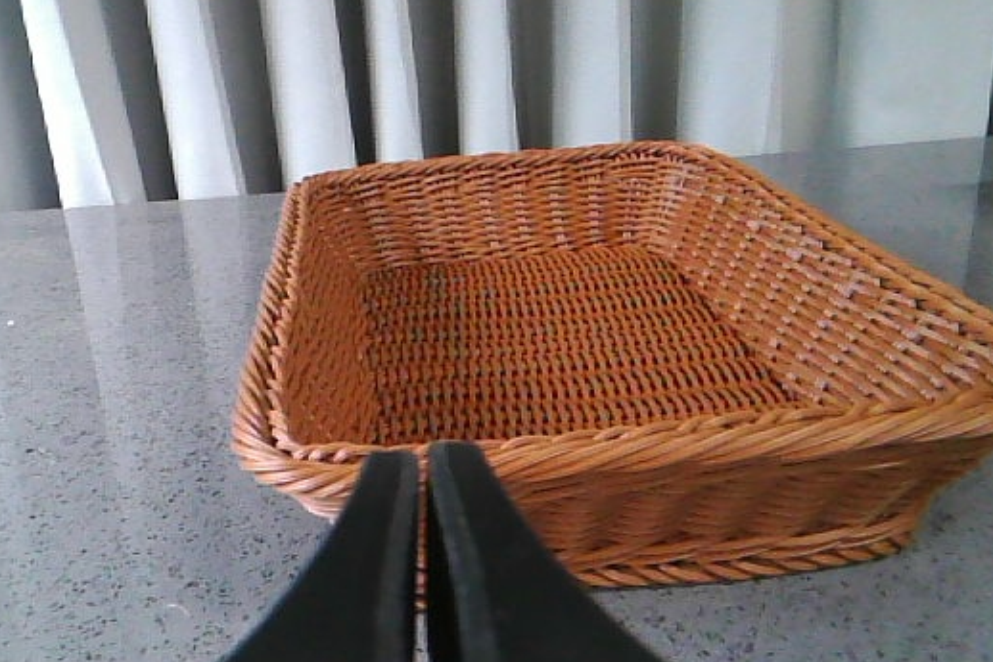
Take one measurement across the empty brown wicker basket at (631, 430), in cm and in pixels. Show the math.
Real size ≈ 25.8 cm
Edge pixels: (268, 271), (992, 452)
Apparent size = sqrt((992 - 268)^2 + (452 - 271)^2) = 746 px
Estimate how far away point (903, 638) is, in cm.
26.1
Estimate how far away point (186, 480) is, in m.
0.360
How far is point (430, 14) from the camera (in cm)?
73.0
